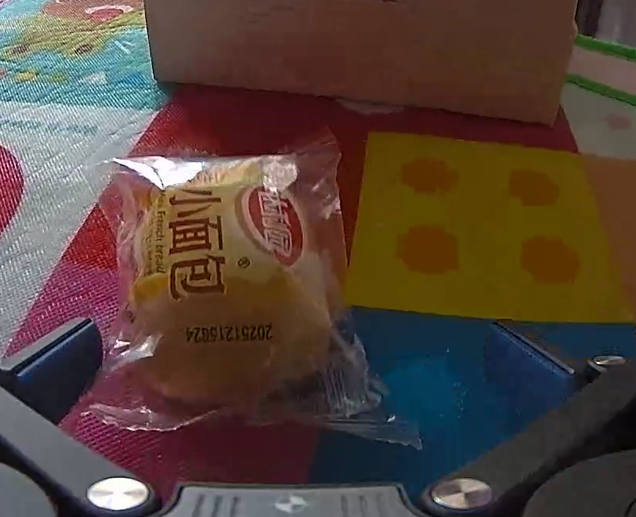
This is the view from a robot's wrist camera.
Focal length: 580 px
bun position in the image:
(233,283)
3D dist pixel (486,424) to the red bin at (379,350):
can't see any red bin
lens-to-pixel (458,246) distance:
19.6 centimeters
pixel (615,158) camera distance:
23.5 centimeters
